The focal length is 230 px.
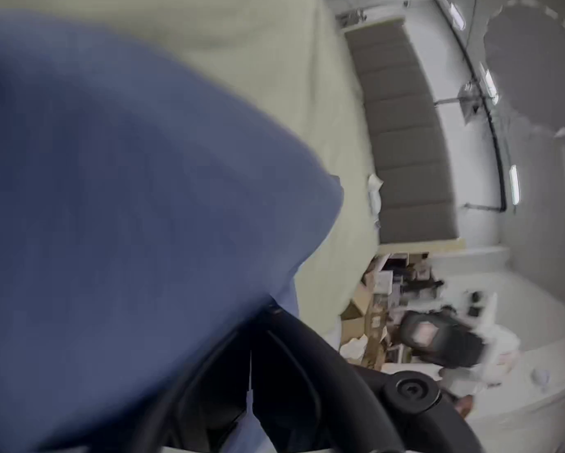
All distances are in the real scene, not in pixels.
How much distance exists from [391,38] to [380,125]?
503 mm

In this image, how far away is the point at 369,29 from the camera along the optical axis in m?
0.887

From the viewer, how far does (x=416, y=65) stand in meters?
0.810

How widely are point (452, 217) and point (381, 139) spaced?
1.491 ft

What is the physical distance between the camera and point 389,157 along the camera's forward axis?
0.924m

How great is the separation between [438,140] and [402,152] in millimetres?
175

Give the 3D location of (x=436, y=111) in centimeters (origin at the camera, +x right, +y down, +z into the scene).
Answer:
(69.5, -46.6, 80.2)

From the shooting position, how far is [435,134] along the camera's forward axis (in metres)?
0.819

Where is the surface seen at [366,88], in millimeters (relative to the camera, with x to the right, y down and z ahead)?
(423, -628, 935)

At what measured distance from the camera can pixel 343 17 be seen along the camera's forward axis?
6.213 feet

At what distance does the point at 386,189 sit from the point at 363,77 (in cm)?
55.1

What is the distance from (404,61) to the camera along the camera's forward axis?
0.832 m

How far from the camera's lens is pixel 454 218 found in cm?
81.3

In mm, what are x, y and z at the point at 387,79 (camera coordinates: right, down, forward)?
(522, -663, 885)

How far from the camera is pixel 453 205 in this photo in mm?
813

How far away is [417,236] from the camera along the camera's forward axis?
0.897 m
